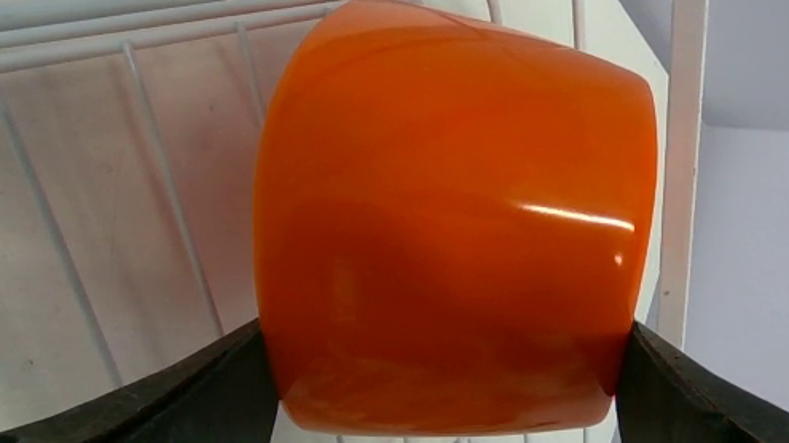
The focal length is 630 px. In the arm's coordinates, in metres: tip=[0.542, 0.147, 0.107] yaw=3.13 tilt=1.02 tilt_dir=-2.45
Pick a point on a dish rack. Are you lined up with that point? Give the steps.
Dish rack: pixel (47, 74)
Where the gripper would land if lowered vertically: (445, 332)
Offset right in the picture ≈ -0.047 m
Offset up in the picture ≈ 0.059 m
Picture right, in the arm's axes = (cos(yaw), sin(yaw)) = (cos(3.13), sin(3.13)) = (-1.000, 0.012)
Picture up, in the arm's axes = (-sin(yaw), cos(yaw)) = (-0.012, -1.000)
Move = offset right · picture right + offset up · picture up = -0.047 · (-1.000, 0.012) + 0.059 · (-0.012, -1.000) = (0.046, -0.060) m
Goal = tip + move = (0.542, 0.147) + (0.046, -0.060) = (0.588, 0.087) m
Length of the move = √(0.046² + (-0.060)²) = 0.076 m
Lined up (within 0.02 m)? 0.076 ≥ 0.02, so no
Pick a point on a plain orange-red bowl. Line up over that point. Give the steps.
Plain orange-red bowl: pixel (453, 187)
Where the gripper would land if lowered vertically: (445, 332)
Offset right in the picture ≈ -0.022 m
Offset up in the picture ≈ 0.041 m
Picture right, in the arm's axes = (cos(yaw), sin(yaw)) = (cos(3.13), sin(3.13)) = (-1.000, 0.012)
Picture up, in the arm's axes = (-sin(yaw), cos(yaw)) = (-0.012, -1.000)
Move = offset right · picture right + offset up · picture up = -0.022 · (-1.000, 0.012) + 0.041 · (-0.012, -1.000) = (0.022, -0.041) m
Goal = tip + move = (0.542, 0.147) + (0.022, -0.041) = (0.564, 0.106) m
Length of the move = √(0.022² + (-0.041)²) = 0.047 m
Lined up to begin with (within 0.02 m)? 0.047 ≥ 0.02, so no
